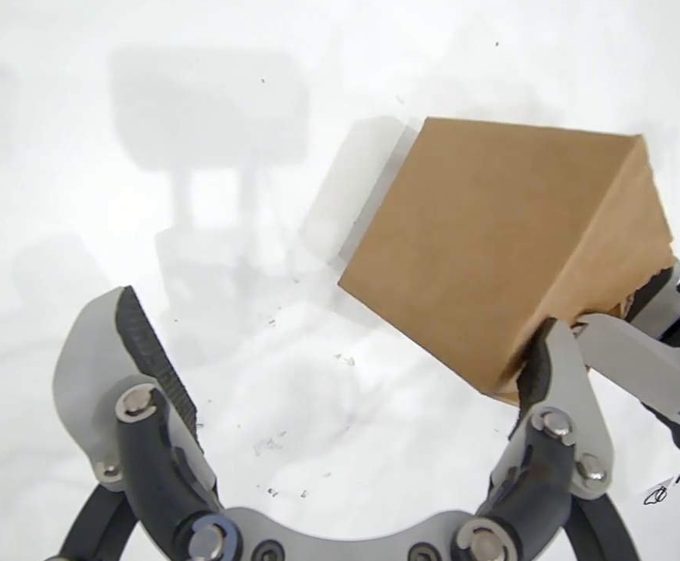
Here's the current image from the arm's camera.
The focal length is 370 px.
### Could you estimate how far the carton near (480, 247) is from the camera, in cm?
12.8 cm.

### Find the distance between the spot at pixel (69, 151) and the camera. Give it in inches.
5.0 in.

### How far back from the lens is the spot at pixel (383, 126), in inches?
6.5 in.

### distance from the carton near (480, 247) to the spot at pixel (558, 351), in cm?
4.2 cm.

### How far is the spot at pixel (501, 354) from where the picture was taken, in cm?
11.3 cm.

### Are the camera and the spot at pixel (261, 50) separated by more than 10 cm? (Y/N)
Y.

